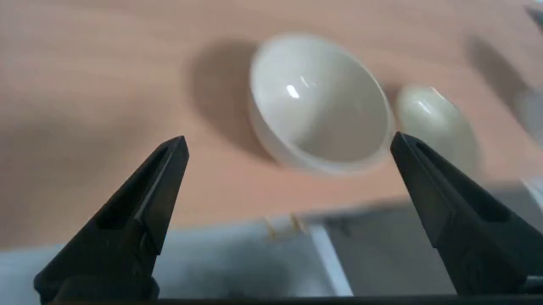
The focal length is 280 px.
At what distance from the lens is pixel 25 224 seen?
0.18 m

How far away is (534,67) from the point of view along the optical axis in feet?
2.57

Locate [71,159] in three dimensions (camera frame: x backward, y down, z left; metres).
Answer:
(-0.208, 0.004, 0.151)

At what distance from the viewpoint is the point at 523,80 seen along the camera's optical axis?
70.9cm

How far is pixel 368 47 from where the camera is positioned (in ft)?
1.51

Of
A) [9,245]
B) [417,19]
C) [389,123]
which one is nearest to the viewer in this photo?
[9,245]

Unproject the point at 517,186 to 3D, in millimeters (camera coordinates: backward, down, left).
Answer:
(-475, 57, -433)

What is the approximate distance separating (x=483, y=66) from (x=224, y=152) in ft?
2.28

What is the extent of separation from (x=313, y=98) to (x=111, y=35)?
21.6cm

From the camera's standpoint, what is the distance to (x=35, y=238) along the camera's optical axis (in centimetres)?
18.0

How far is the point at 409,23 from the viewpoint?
0.57 meters

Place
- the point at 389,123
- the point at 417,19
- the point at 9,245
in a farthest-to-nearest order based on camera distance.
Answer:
the point at 417,19
the point at 389,123
the point at 9,245

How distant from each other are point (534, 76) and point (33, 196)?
1078 mm

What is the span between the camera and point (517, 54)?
779mm

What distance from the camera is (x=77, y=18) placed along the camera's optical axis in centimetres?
26.2

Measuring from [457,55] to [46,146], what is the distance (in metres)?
0.74

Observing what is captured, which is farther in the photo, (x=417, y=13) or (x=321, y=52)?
(x=417, y=13)

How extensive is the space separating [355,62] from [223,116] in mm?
150

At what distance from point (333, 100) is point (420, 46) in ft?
1.21

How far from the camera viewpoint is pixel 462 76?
56.9 cm

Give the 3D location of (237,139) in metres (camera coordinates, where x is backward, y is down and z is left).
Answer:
(-0.277, -0.015, 0.033)

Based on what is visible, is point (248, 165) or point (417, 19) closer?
point (248, 165)
